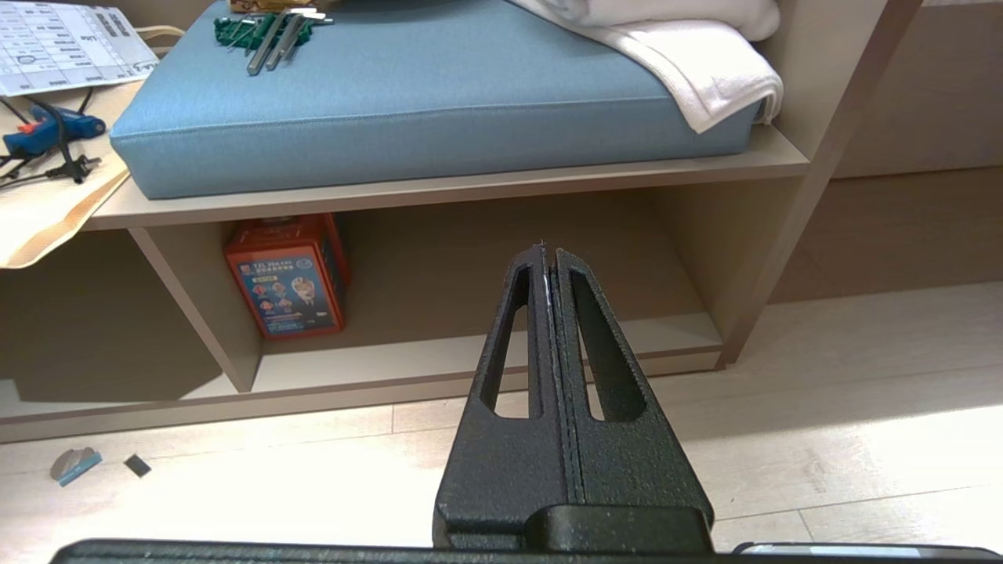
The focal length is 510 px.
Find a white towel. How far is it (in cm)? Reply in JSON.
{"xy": [715, 75], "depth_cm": 54.9}
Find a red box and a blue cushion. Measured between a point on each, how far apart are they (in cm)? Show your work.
Red box: pixel (284, 253), depth ≈ 75.0 cm
Blue cushion: pixel (436, 87), depth ≈ 54.8 cm
Gap in the image plane ≈ 30.2 cm
Depth gap = 75.0 - 54.8 = 20.2 cm
Straight-line distance = sqrt(gap in the image plane^2 + depth gap^2) = sqrt(30.2^2 + 20.2^2) = 36.3 cm
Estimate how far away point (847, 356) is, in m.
0.896
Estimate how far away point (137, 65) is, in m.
0.783
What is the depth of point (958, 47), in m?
1.032
